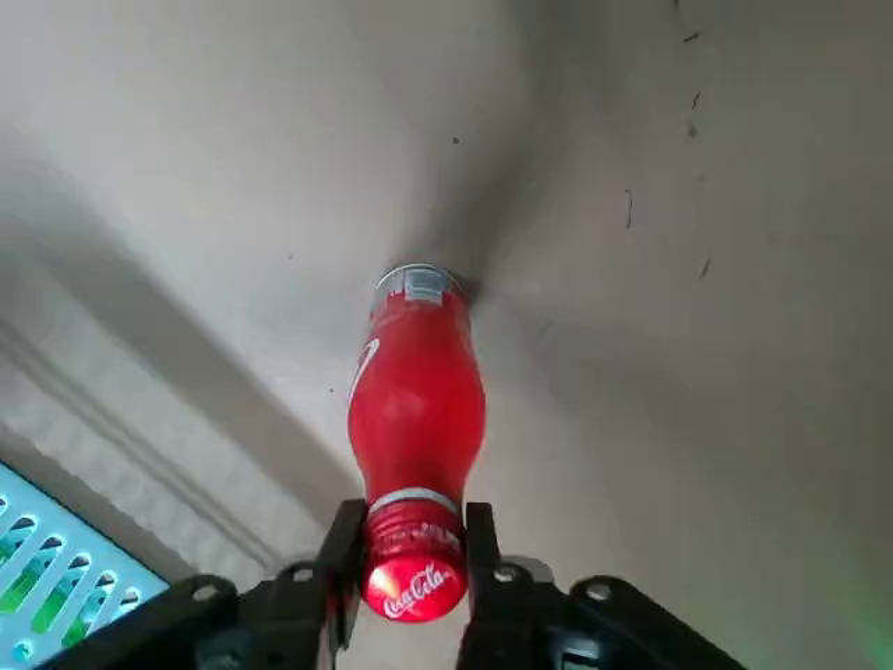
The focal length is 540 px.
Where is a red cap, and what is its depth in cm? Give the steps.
Location: (413, 585)
Edge pixels: (414, 500), (414, 621)
Apparent size = 621 − 500 = 121 px
True size ≈ 2.8 cm
Depth = focal length × true size / apparent size = 540 × 2.8 / 121 = 12.5 cm
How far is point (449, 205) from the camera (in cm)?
27.8
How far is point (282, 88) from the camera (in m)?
0.250
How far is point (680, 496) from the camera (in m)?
0.371
